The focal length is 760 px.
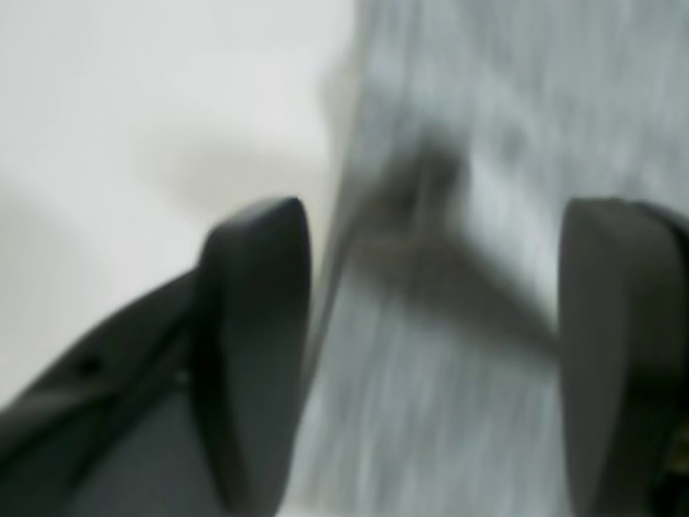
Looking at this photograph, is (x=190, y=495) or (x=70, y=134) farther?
(x=70, y=134)

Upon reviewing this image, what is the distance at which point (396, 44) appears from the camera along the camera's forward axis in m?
0.25

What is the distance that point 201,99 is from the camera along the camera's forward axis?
0.23 metres

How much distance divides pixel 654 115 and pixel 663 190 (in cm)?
2.9

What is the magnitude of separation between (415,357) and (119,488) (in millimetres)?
127

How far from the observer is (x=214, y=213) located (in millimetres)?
217

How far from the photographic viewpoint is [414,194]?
22.1 cm

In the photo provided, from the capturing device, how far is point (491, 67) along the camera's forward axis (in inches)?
9.63

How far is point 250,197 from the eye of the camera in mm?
220

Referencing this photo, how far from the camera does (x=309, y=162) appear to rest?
0.23m

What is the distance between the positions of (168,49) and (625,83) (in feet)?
0.47

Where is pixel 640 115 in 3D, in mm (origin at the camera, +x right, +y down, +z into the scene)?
(96, -46, 239)

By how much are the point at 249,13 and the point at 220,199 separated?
6.7 centimetres

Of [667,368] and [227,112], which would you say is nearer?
[667,368]

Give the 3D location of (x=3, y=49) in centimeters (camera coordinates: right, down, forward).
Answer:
(-9.7, -6.0, 23.8)

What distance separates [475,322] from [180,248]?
82 mm

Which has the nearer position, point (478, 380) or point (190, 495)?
point (190, 495)

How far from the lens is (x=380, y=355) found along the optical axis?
0.20 meters

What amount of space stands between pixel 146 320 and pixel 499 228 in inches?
5.59

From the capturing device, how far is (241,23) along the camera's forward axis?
248 millimetres

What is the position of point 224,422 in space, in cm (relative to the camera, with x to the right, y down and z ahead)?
(-1.4, 2.0, 9.4)
